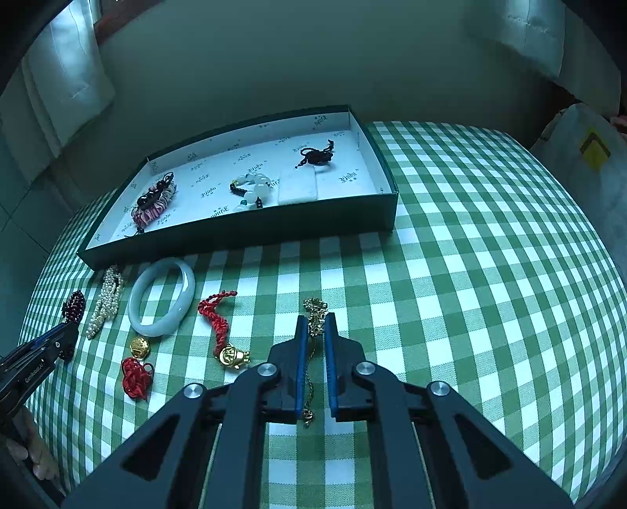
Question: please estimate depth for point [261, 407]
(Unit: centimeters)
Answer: 6.2 centimeters

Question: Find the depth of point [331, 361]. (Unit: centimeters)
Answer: 8.5 centimeters

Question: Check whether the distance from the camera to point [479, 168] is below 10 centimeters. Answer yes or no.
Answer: no

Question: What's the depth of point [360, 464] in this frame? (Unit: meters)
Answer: 0.086 meters

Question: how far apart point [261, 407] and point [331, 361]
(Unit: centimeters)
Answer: 3.2 centimeters

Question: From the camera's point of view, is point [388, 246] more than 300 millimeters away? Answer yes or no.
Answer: no

